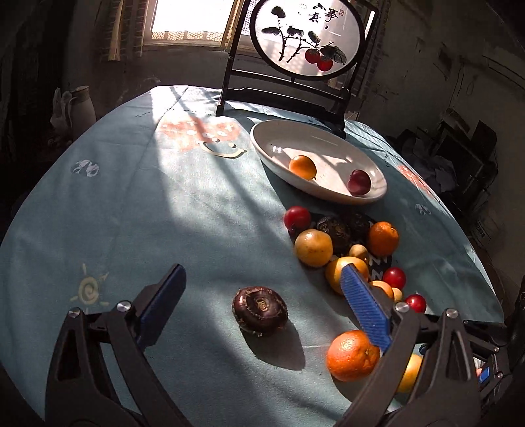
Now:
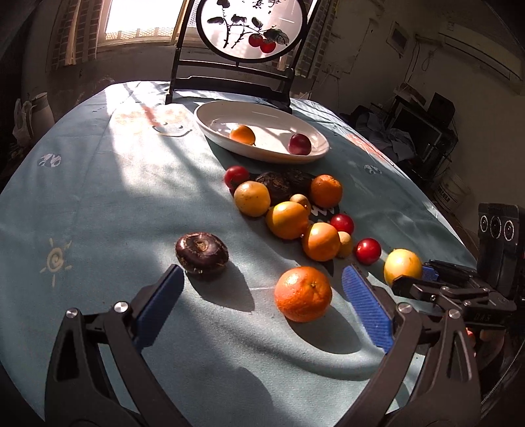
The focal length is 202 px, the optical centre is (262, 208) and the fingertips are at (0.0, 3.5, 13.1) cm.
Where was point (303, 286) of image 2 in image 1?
[358, 353]
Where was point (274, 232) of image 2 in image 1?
[333, 287]
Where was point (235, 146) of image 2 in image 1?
[295, 179]
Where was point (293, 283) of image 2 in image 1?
[349, 350]
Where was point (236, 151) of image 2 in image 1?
[296, 185]
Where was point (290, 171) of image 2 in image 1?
[351, 215]
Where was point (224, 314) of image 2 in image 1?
[277, 374]
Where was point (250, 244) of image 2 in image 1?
[307, 299]
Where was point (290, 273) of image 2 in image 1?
[346, 338]
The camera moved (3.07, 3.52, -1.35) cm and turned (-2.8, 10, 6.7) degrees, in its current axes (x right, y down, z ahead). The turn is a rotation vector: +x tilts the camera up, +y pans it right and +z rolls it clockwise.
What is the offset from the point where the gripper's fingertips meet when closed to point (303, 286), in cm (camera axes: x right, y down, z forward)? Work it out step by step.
In image 1: (358, 353)
Lens distortion: too large to triangulate
Depth ≈ 13.2 cm
Right of the camera ≈ 2.8 cm
Down from the camera ≈ 5.4 cm
Offset = (right, down, depth) − fingertips = (2.8, 5.4, 13.2) − (0.0, 3.5, 13.1) = (2.8, 1.9, 0.1) cm
Would the fingertips close on that exact spot? no
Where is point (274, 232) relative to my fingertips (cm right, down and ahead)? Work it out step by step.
In image 1: (333, 287)
Lens distortion: too large to triangulate
Depth ≈ 19.4 cm
Right of the camera = (x − centre x) × depth ÷ focal length = (274 − 262) × 19.4 ÷ 202 = 1.2 cm
Down from the camera = (y − centre y) × depth ÷ focal length = (232 − 208) × 19.4 ÷ 202 = 2.3 cm
Offset = (right, down, depth) − fingertips = (1.2, 2.3, 19.4) − (0.0, 3.5, 13.1) = (1.2, -1.2, 6.3) cm
Would the fingertips close on that exact spot? no
